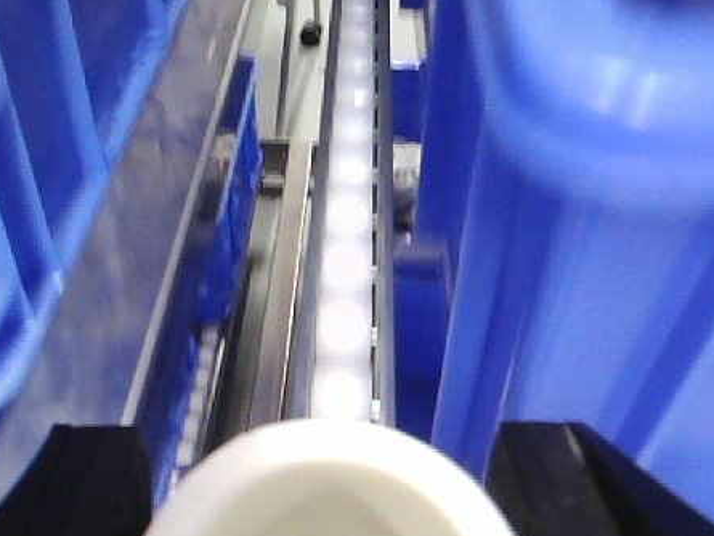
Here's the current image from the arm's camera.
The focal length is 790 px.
* **camera range to the white roller track:** 38 cm
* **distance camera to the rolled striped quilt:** no rolled striped quilt in this image
